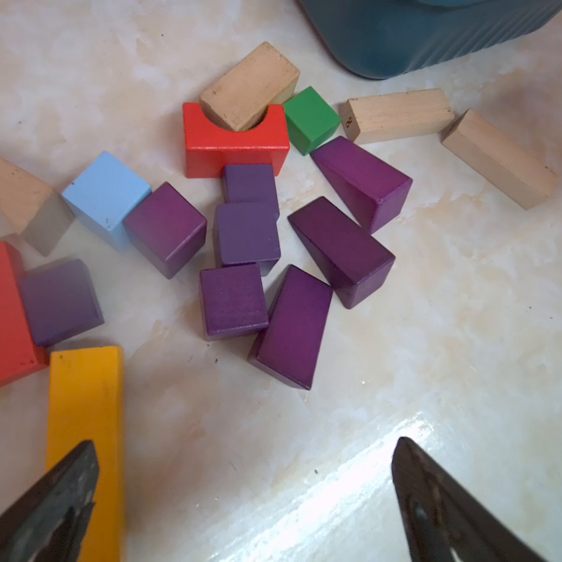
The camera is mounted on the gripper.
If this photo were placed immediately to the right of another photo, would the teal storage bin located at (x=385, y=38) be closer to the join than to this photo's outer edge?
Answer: no
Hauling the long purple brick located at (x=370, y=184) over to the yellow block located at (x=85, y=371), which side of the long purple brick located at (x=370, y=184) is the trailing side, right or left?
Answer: right
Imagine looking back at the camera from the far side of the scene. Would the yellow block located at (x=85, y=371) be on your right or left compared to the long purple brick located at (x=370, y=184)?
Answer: right
